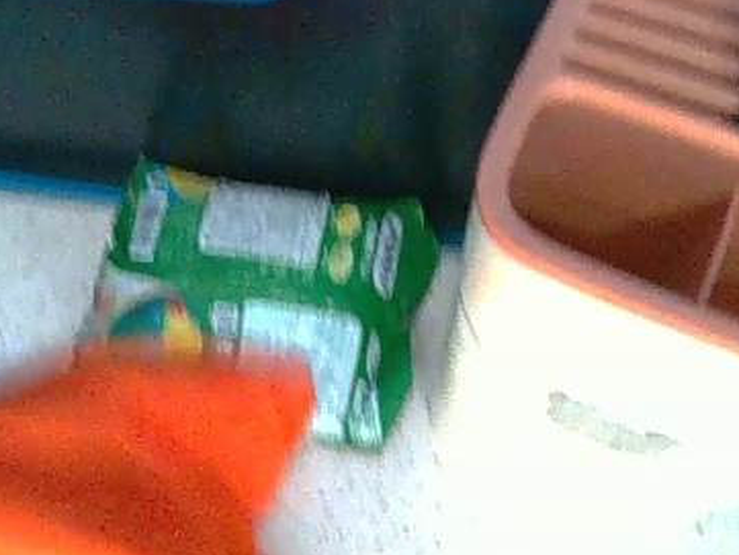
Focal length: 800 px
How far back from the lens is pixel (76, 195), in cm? 44.1 cm.
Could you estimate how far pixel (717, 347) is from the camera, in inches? 7.7 in.
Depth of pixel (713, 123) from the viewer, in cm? 21.9 cm.
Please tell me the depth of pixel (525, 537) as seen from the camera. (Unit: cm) 36.5 cm.
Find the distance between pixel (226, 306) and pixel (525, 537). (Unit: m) 0.175 m.
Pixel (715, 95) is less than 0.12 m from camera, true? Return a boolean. False
